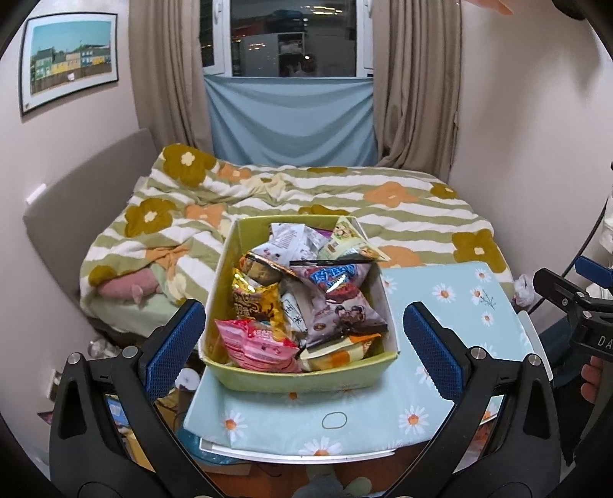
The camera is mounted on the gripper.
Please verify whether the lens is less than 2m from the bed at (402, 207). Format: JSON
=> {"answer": true}
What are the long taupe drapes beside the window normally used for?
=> They are normally drawn across the window to block light and give privacy.
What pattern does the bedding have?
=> It has wavy green and cream stripes with large brown and orange flowers.
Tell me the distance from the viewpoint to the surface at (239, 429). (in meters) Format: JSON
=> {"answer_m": 0.290}
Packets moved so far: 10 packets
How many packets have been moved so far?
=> So far, 10 packets have been moved.
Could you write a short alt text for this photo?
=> A robot gripper reaches toward a tub of packaged snacks on a table in a bedroom.
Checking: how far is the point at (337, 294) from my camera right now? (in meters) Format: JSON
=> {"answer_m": 0.311}
